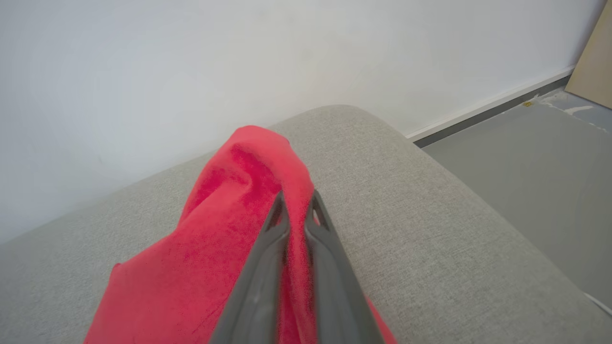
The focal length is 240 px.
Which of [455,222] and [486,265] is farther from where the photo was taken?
[455,222]

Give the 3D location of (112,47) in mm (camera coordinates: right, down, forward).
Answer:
(-290, -215, 341)

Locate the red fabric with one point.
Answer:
(230,230)

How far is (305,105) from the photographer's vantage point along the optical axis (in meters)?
0.483

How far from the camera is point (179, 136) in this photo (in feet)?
1.492

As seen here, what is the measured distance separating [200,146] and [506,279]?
500 mm

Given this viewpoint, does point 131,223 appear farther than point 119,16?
No

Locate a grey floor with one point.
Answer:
(540, 157)

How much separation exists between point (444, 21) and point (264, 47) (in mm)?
351

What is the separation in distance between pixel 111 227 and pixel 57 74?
27.1 cm

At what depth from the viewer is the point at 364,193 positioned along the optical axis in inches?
9.29

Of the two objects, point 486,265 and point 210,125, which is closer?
point 486,265

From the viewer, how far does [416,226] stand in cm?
19.9

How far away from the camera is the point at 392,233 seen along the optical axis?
19.9 cm

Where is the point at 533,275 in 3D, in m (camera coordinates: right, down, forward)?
(0.157, 0.059, 0.156)

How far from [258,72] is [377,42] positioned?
9.05 inches

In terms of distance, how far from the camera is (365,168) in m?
0.263

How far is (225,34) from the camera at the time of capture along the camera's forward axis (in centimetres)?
37.2

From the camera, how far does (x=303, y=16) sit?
0.383m
